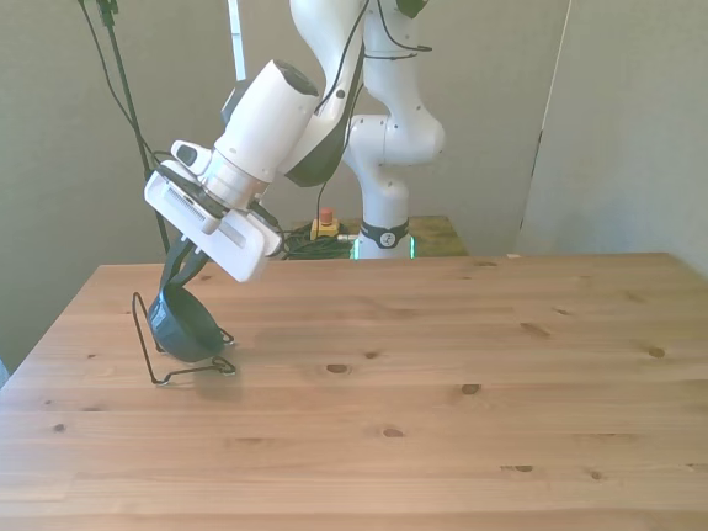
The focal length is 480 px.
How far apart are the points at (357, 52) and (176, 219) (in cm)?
37.3
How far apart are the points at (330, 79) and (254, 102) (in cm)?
22.7
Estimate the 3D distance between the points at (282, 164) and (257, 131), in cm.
11.6
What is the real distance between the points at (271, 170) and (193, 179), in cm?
10.4
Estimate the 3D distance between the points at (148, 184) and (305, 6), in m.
0.349
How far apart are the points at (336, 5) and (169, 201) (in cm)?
37.3
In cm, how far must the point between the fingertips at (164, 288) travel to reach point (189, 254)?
7.4
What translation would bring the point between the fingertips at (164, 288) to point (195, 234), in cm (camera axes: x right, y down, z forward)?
5.7, -7.2, -5.1
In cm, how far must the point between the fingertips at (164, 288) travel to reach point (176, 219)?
10.8
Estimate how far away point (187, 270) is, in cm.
67.8
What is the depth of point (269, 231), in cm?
62.6
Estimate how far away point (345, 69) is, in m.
0.719
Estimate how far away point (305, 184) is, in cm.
70.3
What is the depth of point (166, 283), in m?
0.684
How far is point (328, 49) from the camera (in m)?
0.729
